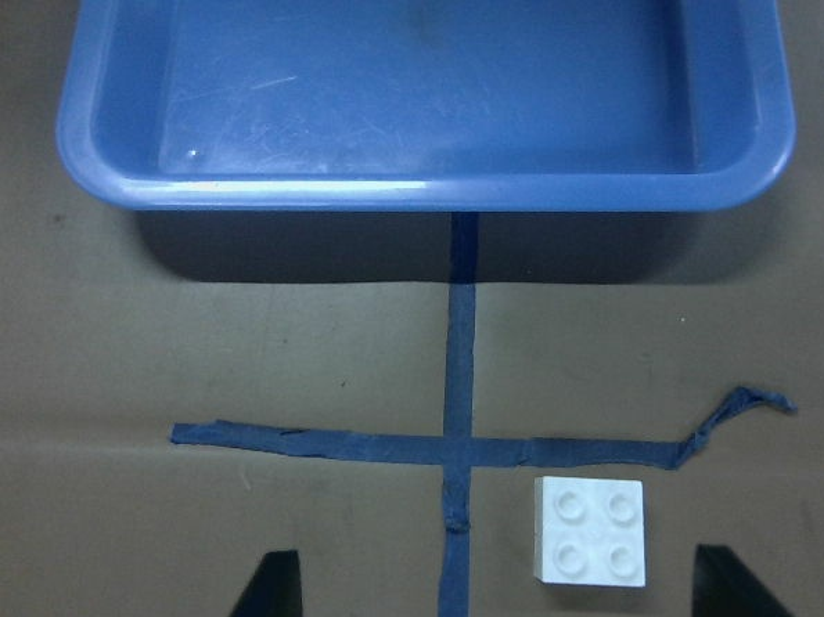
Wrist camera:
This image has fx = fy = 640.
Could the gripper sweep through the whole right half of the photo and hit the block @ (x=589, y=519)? yes
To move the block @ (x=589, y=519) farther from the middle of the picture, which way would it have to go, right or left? right
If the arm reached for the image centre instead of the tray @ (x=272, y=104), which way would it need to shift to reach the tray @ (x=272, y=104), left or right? left
